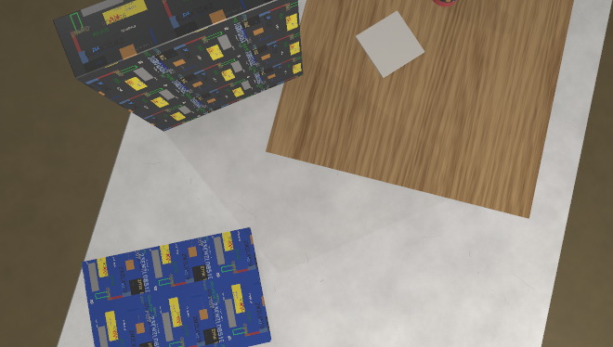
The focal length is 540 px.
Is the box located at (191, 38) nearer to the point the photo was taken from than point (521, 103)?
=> Yes.
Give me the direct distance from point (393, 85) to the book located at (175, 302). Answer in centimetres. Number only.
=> 41.2
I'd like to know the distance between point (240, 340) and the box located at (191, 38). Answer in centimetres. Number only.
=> 40.4
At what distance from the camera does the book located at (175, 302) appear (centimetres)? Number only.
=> 71.2
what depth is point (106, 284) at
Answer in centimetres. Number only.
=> 71.5
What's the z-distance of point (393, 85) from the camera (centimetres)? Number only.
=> 74.5
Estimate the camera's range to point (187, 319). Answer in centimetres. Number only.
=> 71.0
